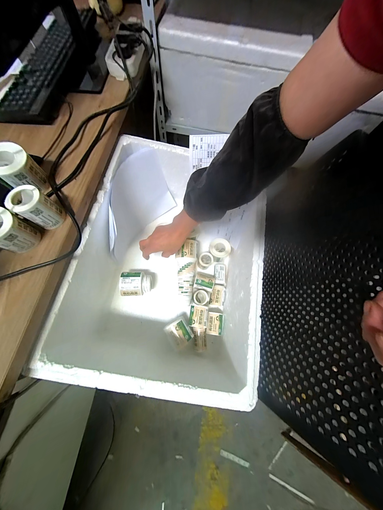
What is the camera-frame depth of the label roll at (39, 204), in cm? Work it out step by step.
Opposite edges: (9, 192), (65, 220)
Physical span parallel to the image plane ≈ 10.5 cm
Span in the image = √((65 - 9)² + (220 - 192)²) = 63 px
Focal length ≈ 160 px
Depth = focal length · physical span / span in the image = 160 · 10.5 / 63 = 26.7 cm
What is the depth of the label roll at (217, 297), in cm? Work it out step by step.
Opposite edges: (219, 285), (216, 307)
Physical span parallel to the image plane ≈ 6.9 cm
Span in the image = √((219 - 216)² + (307 - 285)²) = 22 px
Depth = focal length · physical span / span in the image = 160 · 6.9 / 22 = 50.2 cm
